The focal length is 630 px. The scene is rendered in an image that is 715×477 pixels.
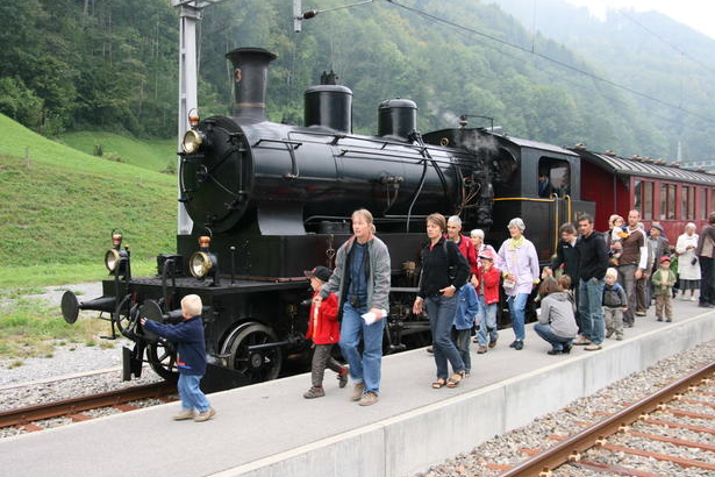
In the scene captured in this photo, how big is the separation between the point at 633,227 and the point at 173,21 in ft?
225

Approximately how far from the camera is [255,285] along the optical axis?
20.2 feet

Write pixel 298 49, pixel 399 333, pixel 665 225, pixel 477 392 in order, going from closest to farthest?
pixel 477 392 → pixel 399 333 → pixel 665 225 → pixel 298 49

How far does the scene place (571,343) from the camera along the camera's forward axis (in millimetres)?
7277

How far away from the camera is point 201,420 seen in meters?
4.60

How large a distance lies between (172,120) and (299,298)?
60.7 m

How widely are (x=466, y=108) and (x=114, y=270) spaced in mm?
73494

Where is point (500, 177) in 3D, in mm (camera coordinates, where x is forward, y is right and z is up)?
(10096, 2307, 985)

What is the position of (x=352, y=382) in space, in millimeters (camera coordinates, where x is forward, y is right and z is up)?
(5839, -43, -1339)

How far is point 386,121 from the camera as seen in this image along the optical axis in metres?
9.53

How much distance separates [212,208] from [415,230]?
3.21 meters

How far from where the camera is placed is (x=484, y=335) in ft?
24.3

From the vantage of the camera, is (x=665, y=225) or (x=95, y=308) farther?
(x=665, y=225)

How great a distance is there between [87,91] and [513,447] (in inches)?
2344

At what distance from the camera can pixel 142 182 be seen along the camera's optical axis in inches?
1179

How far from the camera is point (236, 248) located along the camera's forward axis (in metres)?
6.80

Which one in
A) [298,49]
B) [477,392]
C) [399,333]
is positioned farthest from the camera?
[298,49]

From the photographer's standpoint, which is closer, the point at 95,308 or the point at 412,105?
the point at 95,308

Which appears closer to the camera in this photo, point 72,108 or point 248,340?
point 248,340

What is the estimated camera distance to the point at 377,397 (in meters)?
5.11

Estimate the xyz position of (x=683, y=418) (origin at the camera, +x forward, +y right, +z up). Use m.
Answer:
(6.46, 3.35, -1.85)

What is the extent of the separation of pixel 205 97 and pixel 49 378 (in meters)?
59.0

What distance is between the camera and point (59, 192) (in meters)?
24.5
